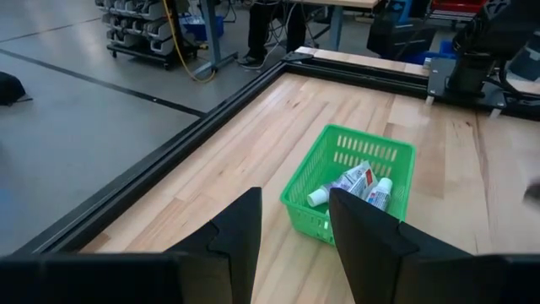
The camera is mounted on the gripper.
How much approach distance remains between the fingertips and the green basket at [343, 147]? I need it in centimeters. 25.4
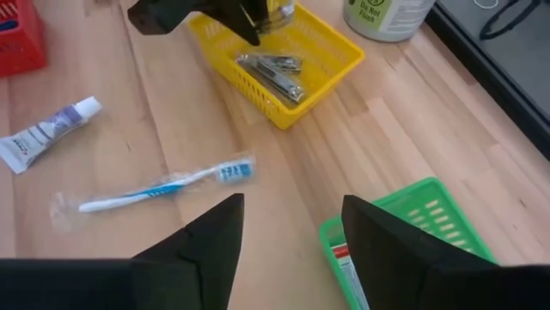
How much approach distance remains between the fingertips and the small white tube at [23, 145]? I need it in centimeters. 15.0
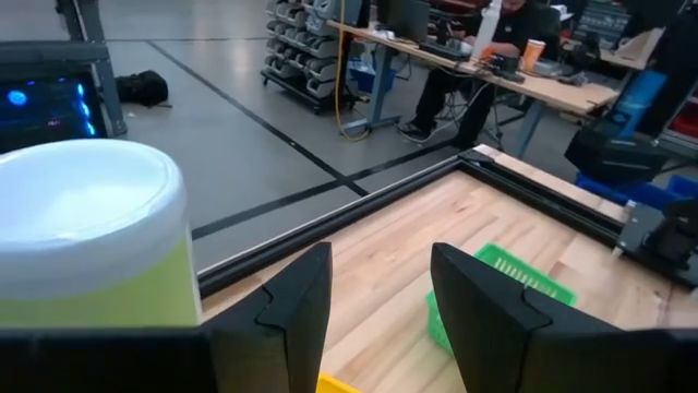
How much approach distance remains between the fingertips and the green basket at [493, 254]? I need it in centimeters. 30.5
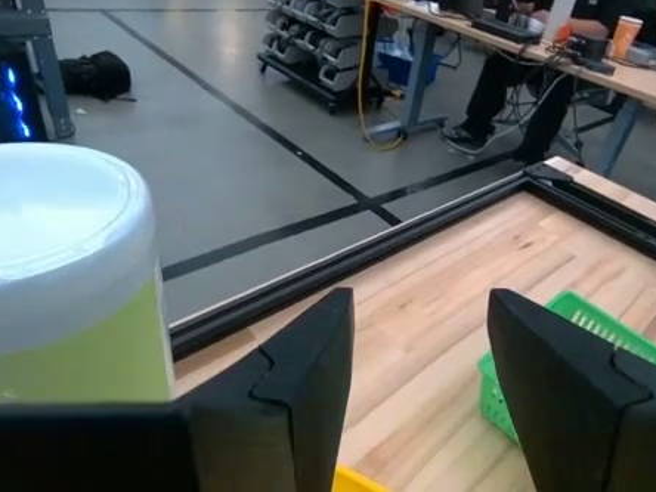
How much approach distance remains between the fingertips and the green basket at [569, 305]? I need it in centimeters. 30.5
